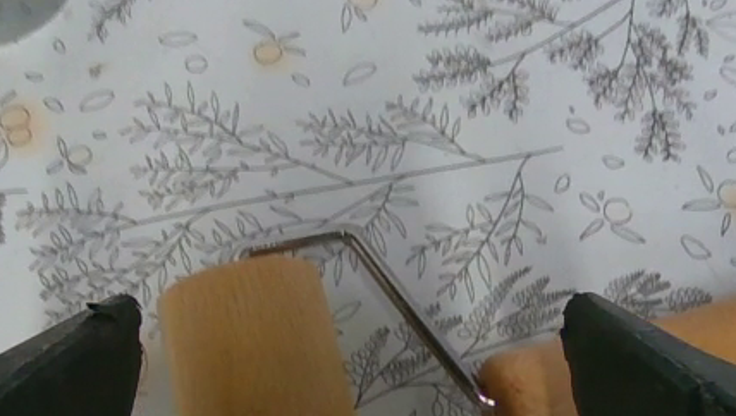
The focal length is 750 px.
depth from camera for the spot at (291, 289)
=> roughly 166 millimeters
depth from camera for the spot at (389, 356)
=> roughly 199 millimeters
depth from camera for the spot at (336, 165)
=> roughly 220 millimeters
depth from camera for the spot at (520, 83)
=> roughly 235 millimeters
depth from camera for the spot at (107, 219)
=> roughly 209 millimeters
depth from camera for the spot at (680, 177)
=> roughly 225 millimeters
